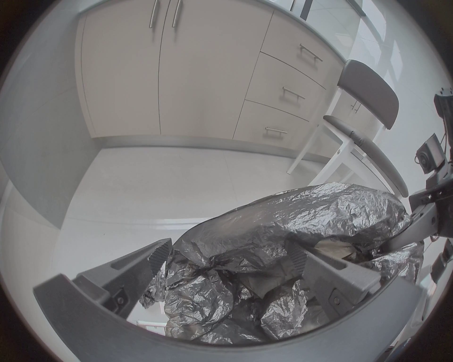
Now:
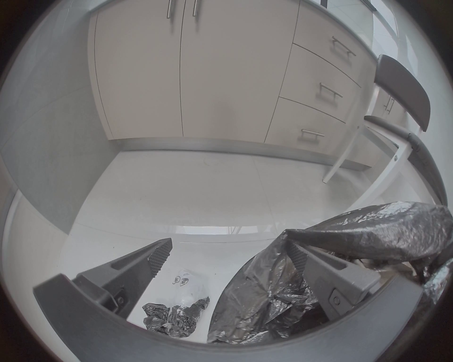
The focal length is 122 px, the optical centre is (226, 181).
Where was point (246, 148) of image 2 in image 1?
[217, 144]
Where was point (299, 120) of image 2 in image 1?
[264, 119]
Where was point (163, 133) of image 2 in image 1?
[142, 131]
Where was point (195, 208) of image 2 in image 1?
[172, 196]
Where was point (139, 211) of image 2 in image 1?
[124, 201]
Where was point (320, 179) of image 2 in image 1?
[285, 171]
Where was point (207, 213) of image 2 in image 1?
[182, 200]
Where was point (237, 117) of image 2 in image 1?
[207, 117]
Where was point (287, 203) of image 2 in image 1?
[251, 191]
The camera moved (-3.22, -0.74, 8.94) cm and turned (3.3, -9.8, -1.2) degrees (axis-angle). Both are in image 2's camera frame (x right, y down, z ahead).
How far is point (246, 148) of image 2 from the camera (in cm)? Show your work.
Match in image 1: (217, 144)
Lens distortion: small
With the camera's turn undone = (217, 144) rotated by (-3.3, 9.8, 1.2) degrees = (239, 152)
Disparity in x = 239 - 246 = -7 px, too small to triangulate
Depth by eye ≈ 64.1 cm
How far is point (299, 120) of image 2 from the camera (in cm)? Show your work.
Match in image 1: (264, 119)
Lens distortion: too large to triangulate
Depth by eye ≈ 47.3 cm
